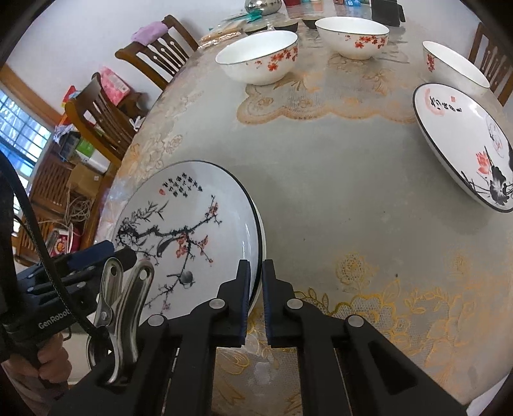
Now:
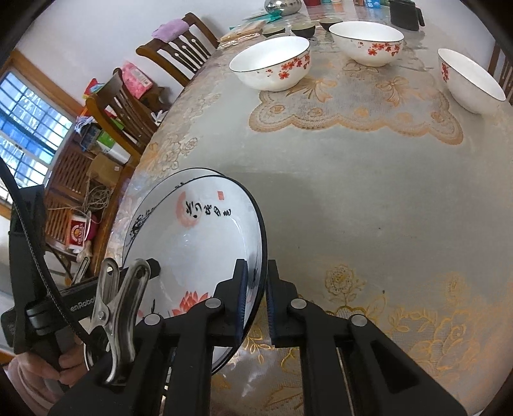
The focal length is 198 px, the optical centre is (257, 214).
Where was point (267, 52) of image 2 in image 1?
[255, 45]
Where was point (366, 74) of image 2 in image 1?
[352, 66]
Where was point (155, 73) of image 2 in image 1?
[133, 78]
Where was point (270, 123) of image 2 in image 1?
[259, 115]
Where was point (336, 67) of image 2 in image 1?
[321, 60]
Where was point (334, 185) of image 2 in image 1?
[333, 173]
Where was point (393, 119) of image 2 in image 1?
[384, 107]
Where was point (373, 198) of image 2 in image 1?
[374, 183]
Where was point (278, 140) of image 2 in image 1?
[270, 132]
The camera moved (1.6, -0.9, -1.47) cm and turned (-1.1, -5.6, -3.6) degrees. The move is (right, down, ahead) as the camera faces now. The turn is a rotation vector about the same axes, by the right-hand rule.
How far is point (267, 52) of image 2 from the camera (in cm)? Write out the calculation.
Match in image 1: (255, 45)
Lens distortion: too large to triangulate
Depth by eye: about 24.9 cm
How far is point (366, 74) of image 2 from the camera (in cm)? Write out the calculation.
Match in image 1: (352, 66)
Lens distortion: too large to triangulate
Depth by eye: about 21.1 cm
